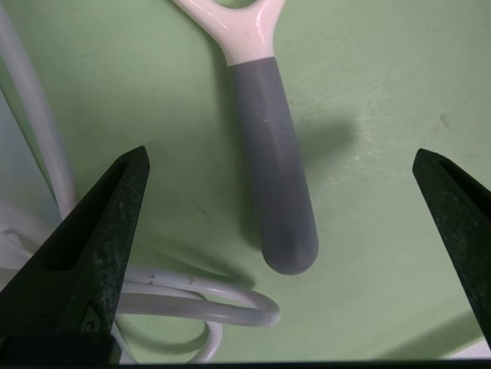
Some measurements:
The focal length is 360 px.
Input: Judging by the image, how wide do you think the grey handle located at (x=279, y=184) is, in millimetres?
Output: 20 millimetres
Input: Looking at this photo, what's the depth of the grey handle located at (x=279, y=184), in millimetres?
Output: 132 millimetres
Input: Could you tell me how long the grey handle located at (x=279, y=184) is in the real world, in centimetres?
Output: 8.3 centimetres
